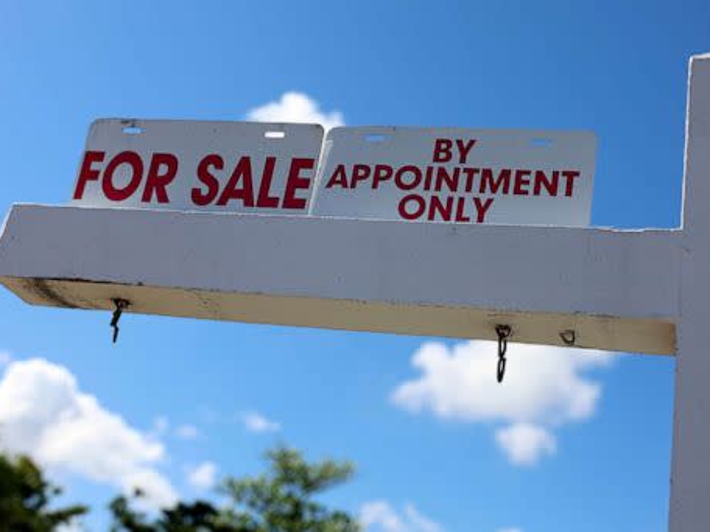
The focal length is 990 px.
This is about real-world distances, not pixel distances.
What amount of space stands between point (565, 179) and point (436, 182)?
626mm

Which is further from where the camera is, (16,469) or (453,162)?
(16,469)

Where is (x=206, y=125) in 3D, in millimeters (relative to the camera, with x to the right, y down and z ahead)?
(-771, -731, 5126)

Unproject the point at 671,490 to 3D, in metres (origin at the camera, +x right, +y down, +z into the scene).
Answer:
(1.28, 0.91, 3.97)

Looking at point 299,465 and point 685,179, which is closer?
point 685,179

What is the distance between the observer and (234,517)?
67.7ft

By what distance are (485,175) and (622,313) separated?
3.27 feet

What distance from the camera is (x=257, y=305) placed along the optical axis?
475 centimetres

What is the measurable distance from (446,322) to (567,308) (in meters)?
0.61

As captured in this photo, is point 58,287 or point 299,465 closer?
point 58,287

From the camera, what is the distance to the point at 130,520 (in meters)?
21.8

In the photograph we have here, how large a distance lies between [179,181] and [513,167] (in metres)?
1.67

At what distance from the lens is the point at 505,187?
188 inches

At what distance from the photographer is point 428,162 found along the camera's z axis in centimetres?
490

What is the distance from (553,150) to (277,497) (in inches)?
653

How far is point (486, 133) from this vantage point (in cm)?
491

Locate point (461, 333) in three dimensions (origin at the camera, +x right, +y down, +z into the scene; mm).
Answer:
(523, 332, 4820)

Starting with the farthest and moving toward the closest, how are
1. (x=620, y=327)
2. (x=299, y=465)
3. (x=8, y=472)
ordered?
(x=299, y=465) → (x=8, y=472) → (x=620, y=327)

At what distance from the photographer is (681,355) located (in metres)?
4.16

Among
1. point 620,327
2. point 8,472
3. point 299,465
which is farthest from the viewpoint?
point 299,465

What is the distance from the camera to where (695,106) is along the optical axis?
4554 mm

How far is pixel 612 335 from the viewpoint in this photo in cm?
454

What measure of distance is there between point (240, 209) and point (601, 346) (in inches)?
74.2
